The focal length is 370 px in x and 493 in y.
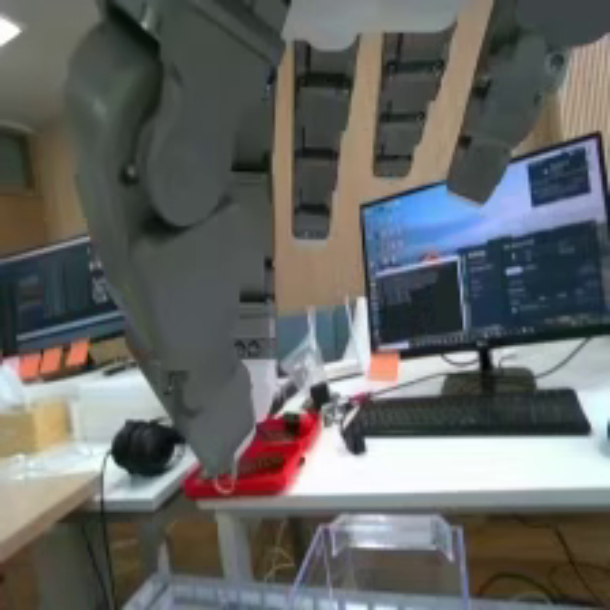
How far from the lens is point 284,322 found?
2.606 meters

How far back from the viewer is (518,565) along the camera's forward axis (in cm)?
144.6

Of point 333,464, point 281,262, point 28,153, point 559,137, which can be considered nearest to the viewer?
point 333,464

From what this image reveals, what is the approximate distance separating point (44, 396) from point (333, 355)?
1635 mm

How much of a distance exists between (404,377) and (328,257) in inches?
69.42

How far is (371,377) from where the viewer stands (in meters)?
0.937

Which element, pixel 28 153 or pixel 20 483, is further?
pixel 28 153

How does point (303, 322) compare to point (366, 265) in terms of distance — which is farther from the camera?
point (303, 322)

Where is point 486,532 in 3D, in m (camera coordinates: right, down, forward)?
(0.783, 0.763, 1.637)

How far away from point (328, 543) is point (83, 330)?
5.008 ft

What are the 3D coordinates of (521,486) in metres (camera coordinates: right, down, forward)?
(0.300, 0.194, 0.522)

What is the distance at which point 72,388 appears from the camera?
1155 millimetres

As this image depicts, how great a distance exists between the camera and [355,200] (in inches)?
106.79

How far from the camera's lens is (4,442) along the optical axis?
104.0 centimetres

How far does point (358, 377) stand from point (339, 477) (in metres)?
0.600

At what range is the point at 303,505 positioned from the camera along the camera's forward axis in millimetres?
620

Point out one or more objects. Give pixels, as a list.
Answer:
- clear container (390,524)

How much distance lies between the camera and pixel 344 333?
7.930 ft
